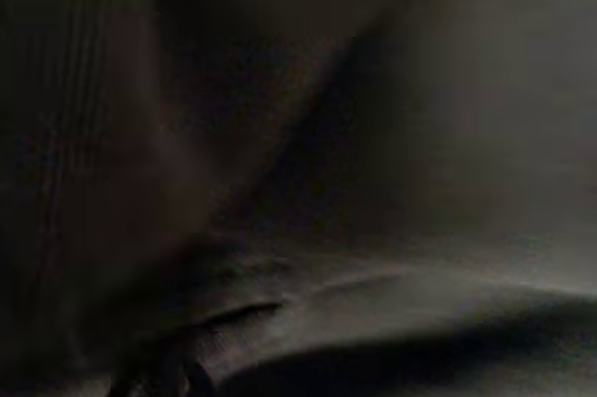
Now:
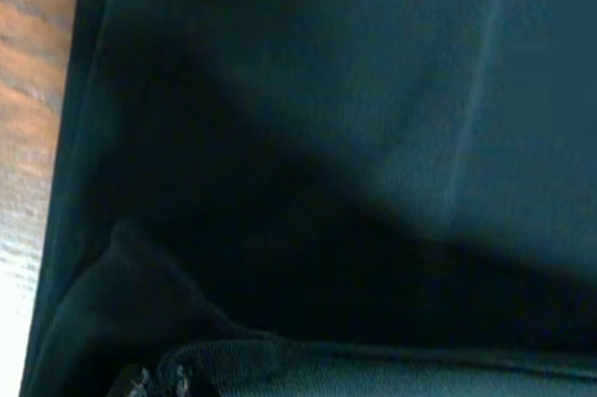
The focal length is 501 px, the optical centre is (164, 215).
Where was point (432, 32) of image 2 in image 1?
out of view
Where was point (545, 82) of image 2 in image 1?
out of view
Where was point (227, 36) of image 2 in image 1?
out of view
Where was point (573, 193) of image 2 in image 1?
out of view
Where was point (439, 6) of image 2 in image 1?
out of view
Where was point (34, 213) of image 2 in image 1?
out of view
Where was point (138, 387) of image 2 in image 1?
on the gripper
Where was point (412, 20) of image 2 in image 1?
out of view
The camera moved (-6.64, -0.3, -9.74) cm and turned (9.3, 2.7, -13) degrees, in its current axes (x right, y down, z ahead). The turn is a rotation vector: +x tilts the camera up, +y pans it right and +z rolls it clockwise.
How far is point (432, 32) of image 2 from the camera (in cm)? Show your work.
Same point in image 1: out of view, so can't triangulate
Estimated depth ≈ 19.1 cm
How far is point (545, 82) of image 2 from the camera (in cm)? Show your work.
Same point in image 1: out of view, so can't triangulate
Estimated depth ≈ 19.8 cm
